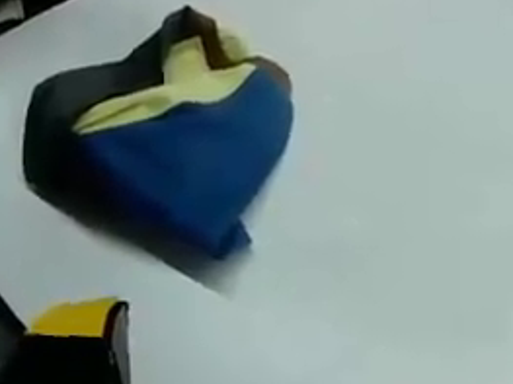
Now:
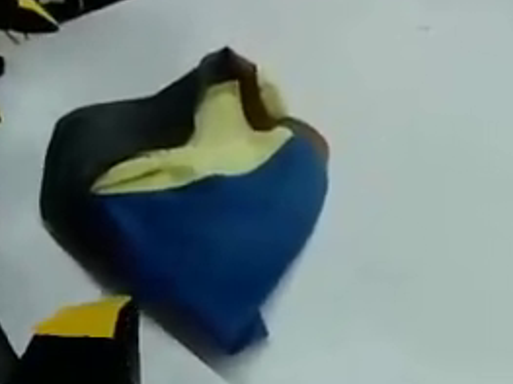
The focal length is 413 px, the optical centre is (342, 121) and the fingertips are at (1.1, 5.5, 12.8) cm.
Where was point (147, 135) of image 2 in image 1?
[121, 85]
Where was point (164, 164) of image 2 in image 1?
[141, 99]
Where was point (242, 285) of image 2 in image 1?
[222, 199]
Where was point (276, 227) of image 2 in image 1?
[249, 147]
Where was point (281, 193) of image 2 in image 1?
[252, 119]
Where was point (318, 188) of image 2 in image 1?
[285, 115]
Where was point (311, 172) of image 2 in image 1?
[277, 101]
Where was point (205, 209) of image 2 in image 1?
[183, 134]
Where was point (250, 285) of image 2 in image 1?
[230, 198]
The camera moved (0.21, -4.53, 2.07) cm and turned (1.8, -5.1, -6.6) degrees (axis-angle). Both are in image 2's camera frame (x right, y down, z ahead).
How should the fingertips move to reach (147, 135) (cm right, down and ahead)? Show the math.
Same point in image 1: (121, 85)
Lens distortion: too large to triangulate
Depth ≈ 28.0 cm
Right of the camera ≈ -14.4 cm
Down from the camera ≈ 1.0 cm
From the fingertips = (right, down, depth) − fingertips = (-14.4, 1.0, 28.0) − (1.1, 5.5, 12.8) = (-15.5, -4.5, 15.2) cm
Would the fingertips close on that exact spot? no
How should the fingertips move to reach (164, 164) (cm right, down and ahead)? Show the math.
Same point in image 1: (141, 99)
Lens distortion: too large to triangulate
Depth ≈ 22.8 cm
Right of the camera ≈ -10.5 cm
Down from the camera ≈ 2.5 cm
From the fingertips = (right, down, depth) − fingertips = (-10.5, 2.5, 22.8) − (1.1, 5.5, 12.8) = (-11.6, -3.0, 10.0) cm
Would the fingertips close on that exact spot? no
